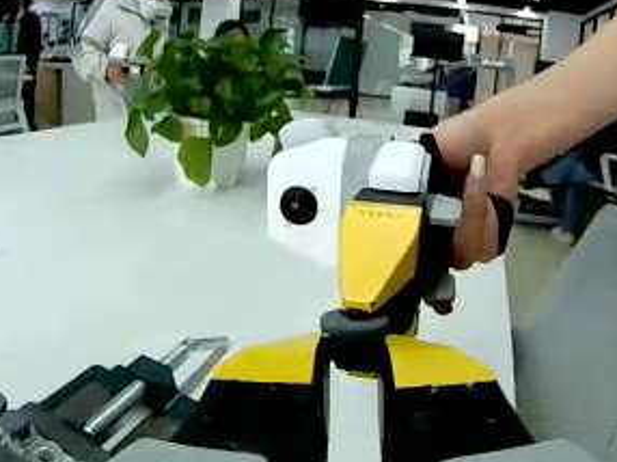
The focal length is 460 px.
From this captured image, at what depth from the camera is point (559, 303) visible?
15.35 inches

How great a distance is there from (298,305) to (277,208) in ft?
0.793

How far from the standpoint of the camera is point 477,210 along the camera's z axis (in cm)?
22.4

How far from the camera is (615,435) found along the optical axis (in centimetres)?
23.3

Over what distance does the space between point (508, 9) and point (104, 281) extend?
5700mm

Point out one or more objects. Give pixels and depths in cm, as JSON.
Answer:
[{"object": "dark vise", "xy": [80, 422], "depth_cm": 25.0}, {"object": "potted plant", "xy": [203, 96], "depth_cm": 72.7}]

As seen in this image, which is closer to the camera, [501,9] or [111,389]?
[111,389]

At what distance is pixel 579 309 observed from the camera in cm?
35.5

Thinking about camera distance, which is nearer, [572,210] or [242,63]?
[242,63]

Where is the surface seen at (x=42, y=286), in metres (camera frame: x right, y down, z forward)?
(-0.289, 0.073, 0.437)

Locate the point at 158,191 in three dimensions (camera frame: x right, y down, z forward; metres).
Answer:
(-0.267, -0.063, 0.780)

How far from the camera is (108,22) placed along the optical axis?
1403 millimetres

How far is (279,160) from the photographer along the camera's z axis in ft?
0.831

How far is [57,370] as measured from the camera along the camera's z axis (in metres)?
0.325

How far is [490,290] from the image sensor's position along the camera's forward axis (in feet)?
1.751

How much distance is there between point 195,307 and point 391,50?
5524 mm

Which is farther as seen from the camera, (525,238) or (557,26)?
(557,26)

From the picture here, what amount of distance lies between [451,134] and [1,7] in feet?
12.518
